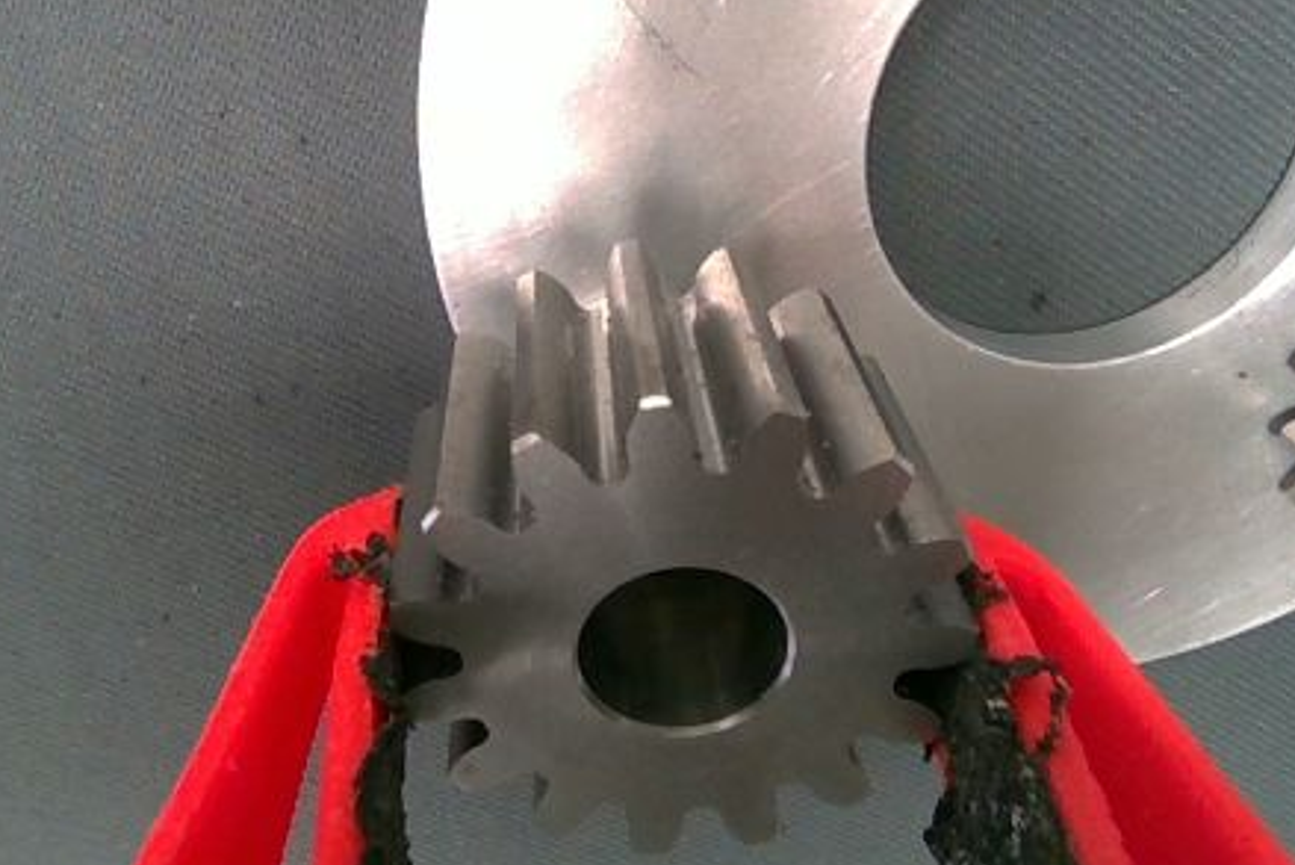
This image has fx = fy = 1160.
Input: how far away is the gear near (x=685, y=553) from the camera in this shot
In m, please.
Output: 0.077
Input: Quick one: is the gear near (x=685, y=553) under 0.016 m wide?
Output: No
